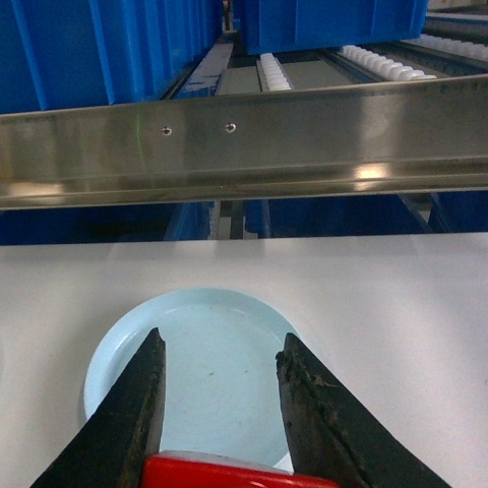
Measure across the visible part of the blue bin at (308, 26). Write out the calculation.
Physical span ≈ 32.7 cm
Edge pixels: (242, 26), (422, 26)
Span in pixels = 422 − 242 = 180 px
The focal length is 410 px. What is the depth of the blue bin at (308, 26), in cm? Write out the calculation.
Depth = focal length × physical span ÷ span in pixels = 410 × 32.7 ÷ 180 = 74.5 cm
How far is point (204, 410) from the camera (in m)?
0.32
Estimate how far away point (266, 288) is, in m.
0.42
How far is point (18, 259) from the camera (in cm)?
50.4
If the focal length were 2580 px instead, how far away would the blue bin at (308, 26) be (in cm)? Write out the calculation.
Depth = focal length × physical span ÷ span in pixels = 2580 × 32.7 ÷ 180 = 468.7 cm
